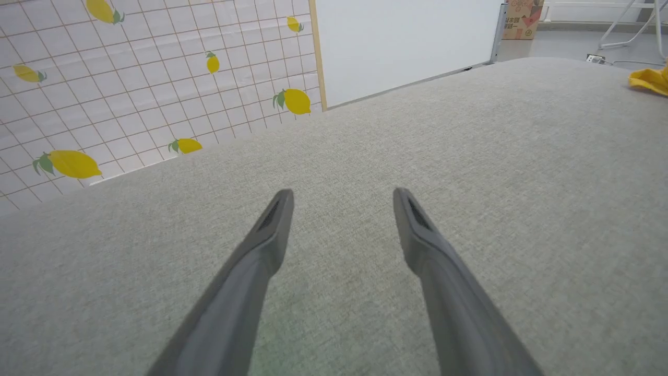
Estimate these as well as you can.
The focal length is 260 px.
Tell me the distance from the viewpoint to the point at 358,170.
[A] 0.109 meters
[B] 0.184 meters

B

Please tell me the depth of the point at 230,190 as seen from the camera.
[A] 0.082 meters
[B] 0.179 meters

B

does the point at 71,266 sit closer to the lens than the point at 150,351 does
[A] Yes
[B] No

B

